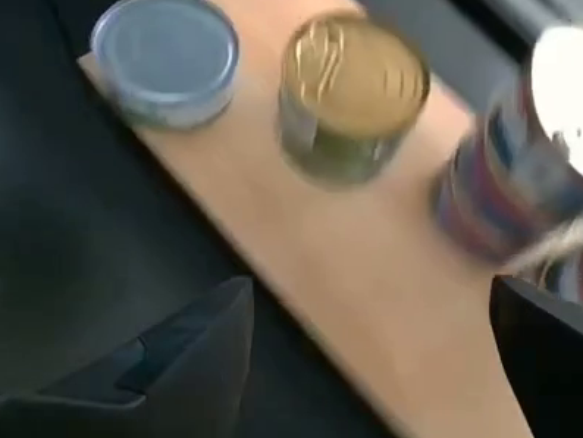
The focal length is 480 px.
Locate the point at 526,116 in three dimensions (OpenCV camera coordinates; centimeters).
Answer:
(11.1, -4.8, 21.6)

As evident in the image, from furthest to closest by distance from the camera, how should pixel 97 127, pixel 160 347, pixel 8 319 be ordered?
pixel 97 127 > pixel 8 319 > pixel 160 347

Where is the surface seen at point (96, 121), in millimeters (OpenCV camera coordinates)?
(-140, -71, 358)

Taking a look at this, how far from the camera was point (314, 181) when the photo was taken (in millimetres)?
313

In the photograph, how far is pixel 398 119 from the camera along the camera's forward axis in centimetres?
25.6

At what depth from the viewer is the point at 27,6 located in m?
0.386

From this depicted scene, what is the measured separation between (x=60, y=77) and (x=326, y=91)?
22.1 cm

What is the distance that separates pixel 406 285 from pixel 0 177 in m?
0.277

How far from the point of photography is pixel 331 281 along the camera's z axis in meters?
0.294

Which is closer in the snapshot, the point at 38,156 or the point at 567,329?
the point at 567,329

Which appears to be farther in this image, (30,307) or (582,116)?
(30,307)

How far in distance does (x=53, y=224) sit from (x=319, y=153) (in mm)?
184

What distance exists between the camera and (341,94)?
25.9 cm

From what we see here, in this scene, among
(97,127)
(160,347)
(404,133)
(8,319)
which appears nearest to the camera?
(160,347)

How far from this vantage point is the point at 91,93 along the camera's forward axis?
36.6 centimetres

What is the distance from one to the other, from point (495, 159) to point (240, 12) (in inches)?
8.79

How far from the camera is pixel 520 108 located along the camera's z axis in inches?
8.77

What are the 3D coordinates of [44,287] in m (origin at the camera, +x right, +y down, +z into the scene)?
(-0.153, 0.043, 0.313)

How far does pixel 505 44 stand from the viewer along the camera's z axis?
1.413ft

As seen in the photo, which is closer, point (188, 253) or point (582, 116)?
point (582, 116)

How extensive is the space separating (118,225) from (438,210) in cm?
21.6

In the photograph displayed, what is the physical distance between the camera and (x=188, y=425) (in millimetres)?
71

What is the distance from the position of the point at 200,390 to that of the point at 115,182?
0.964 ft
